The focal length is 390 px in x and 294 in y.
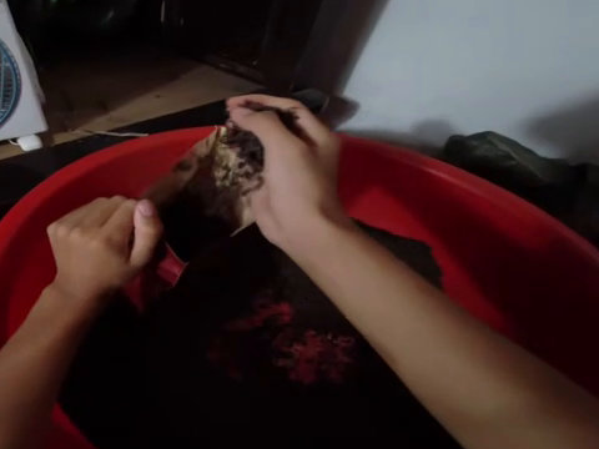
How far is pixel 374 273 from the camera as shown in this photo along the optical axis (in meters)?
0.267

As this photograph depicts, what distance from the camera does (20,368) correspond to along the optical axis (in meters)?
0.226

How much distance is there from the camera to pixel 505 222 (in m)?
0.602

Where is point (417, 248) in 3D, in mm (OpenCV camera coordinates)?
(154, 43, 683)

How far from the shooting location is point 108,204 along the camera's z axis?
0.270 m

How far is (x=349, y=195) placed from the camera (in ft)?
2.229

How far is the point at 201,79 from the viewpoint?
0.960 m

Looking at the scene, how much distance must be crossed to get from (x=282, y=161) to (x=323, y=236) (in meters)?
0.066

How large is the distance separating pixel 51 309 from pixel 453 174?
1.738 feet

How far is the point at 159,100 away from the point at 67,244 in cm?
69.1

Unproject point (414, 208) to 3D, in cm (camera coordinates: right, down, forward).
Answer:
(14.4, -3.3, 64.7)

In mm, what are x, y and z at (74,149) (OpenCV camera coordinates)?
(-398, -185, 636)

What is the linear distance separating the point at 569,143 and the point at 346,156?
2.143 feet

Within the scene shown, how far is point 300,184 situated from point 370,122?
1093 mm

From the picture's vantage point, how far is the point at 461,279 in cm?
65.1

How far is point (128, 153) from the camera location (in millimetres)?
502

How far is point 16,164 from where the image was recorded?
589mm
